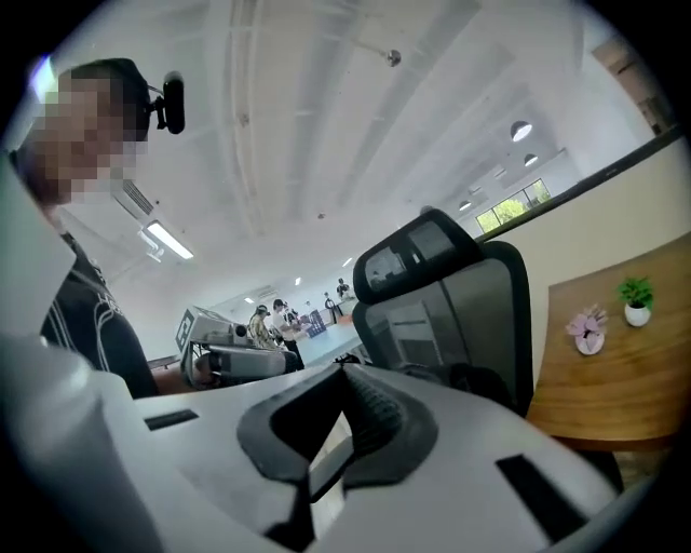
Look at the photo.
Find the distance between the chair at (454, 304) and the camera. Report lengths in metres. Just the number.
0.38
Which one is closer to the lens, pixel (393, 354) or pixel (341, 220), in this image?
pixel (393, 354)
Give the 3D distance separating pixel (412, 197) and pixel (275, 165). Report lengths in metres. Just the number.
4.17
Straight-line distance, the chair at (454, 304) to pixel (405, 139), in metres? Just the number.
3.87
What's the extra depth of pixel (412, 197) beyond pixel (431, 175), in metres? Just the number.
0.78
Estimate the camera's range to pixel (405, 139). Report lengths in metres. Just the number.
2.71
how far pixel (431, 175) from pixel (393, 354)
Report lengths in metres. Just the number.
5.22
Give the depth of pixel (254, 192) relative to the camera. Report lengths in metres. Just the number.
2.55
